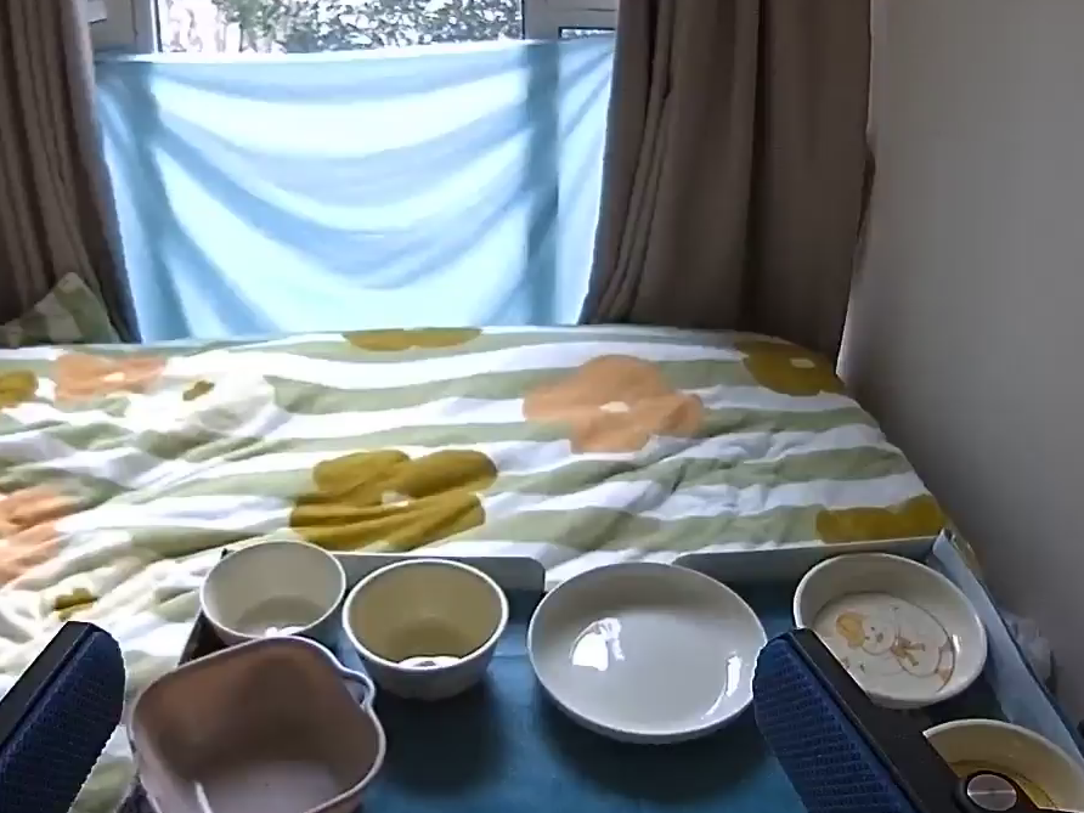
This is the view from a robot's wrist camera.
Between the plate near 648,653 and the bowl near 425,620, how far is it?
Approximately 0.170 m.

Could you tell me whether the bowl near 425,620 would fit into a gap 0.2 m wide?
Yes

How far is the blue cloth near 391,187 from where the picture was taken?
I'd say 1.594 m.

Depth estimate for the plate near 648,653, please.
Maybe 0.533 m.

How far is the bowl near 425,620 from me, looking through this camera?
The bowl near 425,620 sits about 0.551 m away.

